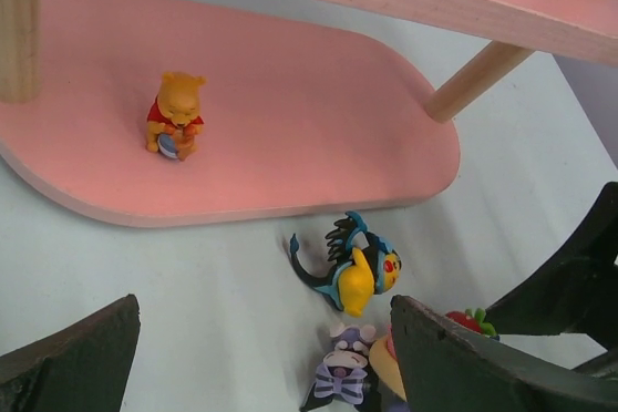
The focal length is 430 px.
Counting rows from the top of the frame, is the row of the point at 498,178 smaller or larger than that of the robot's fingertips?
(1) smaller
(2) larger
(1)
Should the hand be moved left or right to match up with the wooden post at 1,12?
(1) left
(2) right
(1)
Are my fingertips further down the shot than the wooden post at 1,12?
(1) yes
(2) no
(1)
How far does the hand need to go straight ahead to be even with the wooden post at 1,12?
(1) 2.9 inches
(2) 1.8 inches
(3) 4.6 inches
(3)
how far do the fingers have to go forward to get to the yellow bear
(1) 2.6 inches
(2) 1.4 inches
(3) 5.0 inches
(3)
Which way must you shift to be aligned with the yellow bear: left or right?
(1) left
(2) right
(1)
